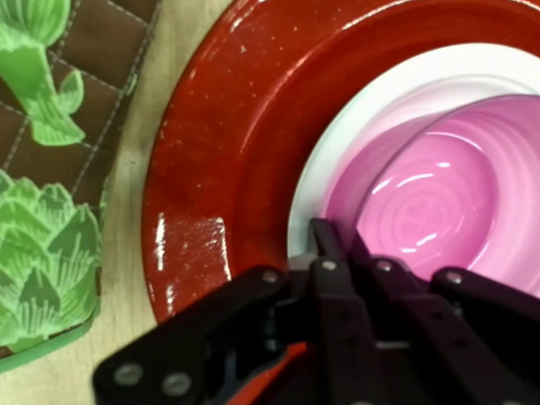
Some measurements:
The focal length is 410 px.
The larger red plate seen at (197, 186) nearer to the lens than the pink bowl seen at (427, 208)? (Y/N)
Y
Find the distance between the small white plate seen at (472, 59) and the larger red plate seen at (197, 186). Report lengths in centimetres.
approximately 11.8 centimetres
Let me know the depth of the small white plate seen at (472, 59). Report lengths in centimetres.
approximately 16.3 centimetres
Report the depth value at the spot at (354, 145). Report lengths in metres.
approximately 0.164 metres
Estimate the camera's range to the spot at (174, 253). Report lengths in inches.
approximately 6.4 inches
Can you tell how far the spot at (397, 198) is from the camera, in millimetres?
approximately 185 millimetres
